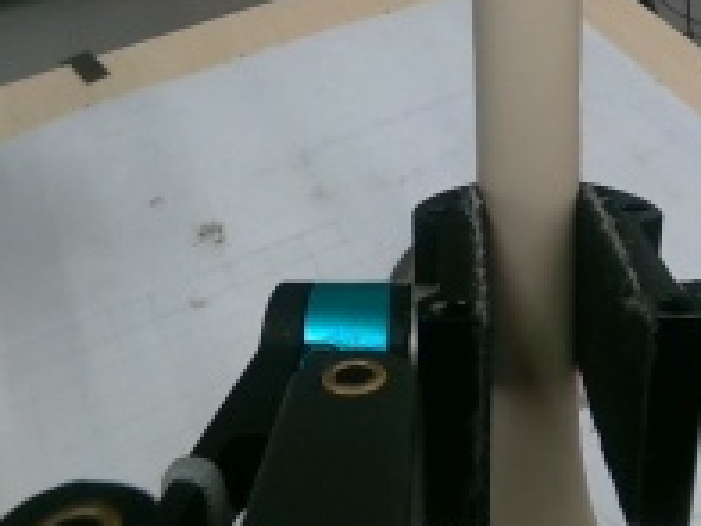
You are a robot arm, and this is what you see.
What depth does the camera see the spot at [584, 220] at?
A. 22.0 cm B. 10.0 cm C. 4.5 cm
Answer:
B
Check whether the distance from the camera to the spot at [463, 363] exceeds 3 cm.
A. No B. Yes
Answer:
B
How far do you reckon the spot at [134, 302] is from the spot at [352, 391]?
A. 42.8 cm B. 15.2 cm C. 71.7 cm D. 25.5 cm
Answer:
A
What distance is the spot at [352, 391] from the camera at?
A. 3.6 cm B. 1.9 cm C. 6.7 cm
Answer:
C
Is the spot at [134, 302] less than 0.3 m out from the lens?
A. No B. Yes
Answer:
A
